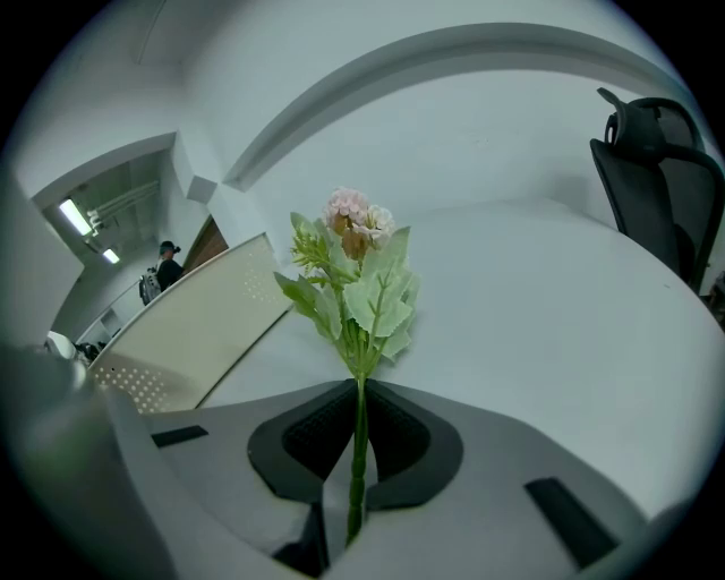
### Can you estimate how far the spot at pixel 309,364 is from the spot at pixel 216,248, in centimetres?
258.9 cm or so.

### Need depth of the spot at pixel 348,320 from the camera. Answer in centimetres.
Somewhere near 12.3 cm.

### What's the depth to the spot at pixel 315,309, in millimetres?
Maybe 132 mm.

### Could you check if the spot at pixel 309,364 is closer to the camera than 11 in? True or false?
true

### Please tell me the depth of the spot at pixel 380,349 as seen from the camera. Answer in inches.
Estimated at 4.7 in.

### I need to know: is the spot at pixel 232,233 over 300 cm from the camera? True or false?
false

